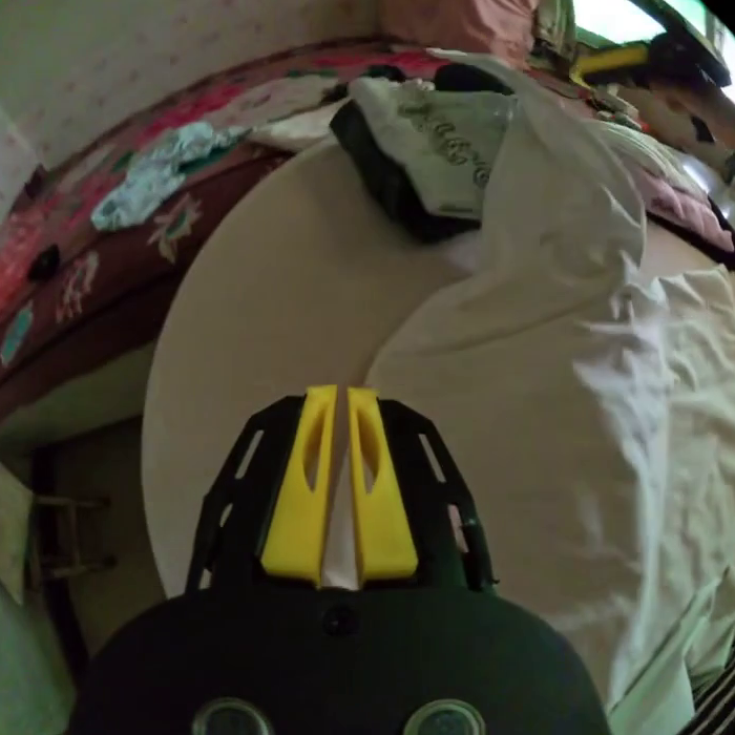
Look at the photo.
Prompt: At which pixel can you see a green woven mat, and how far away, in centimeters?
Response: Not found.

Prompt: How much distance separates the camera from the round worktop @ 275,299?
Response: 27.4 centimetres.

